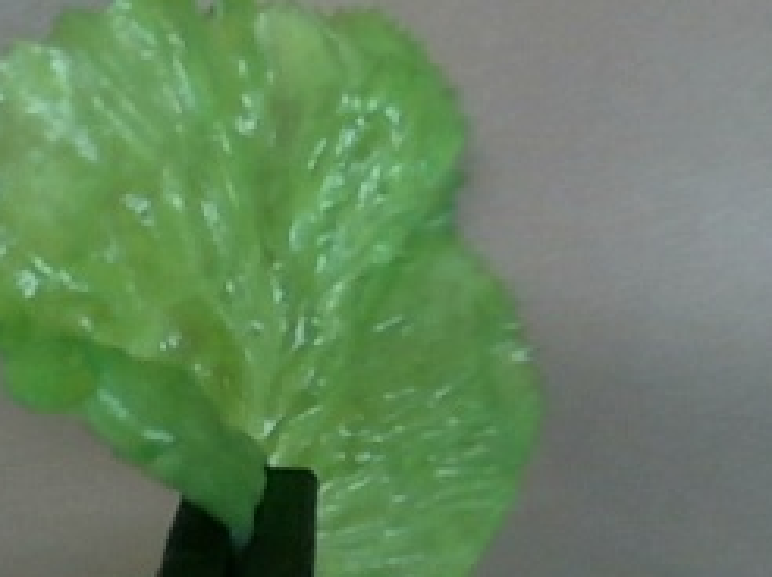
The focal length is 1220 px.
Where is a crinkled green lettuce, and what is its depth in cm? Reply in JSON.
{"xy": [221, 268], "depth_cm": 15.2}
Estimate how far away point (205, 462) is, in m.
0.14
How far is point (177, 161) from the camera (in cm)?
15.2
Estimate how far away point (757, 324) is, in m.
0.23
